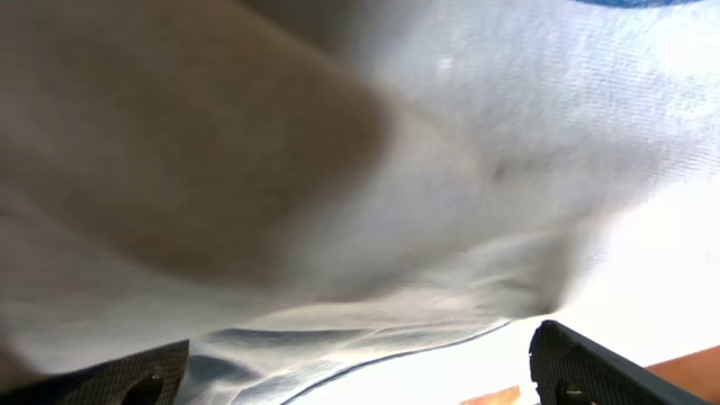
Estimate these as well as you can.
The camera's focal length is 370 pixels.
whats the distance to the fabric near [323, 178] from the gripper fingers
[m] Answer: 0.045 metres
